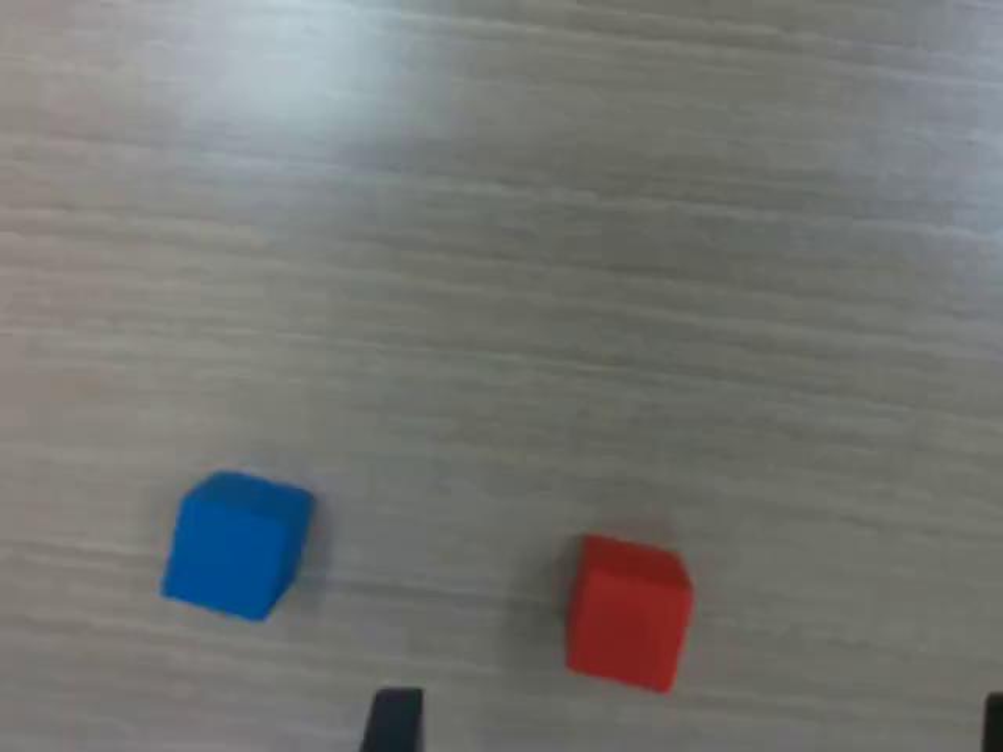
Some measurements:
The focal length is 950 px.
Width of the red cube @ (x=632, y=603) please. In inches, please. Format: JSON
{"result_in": 1.0}
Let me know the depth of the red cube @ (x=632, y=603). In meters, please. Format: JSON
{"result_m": 0.221}
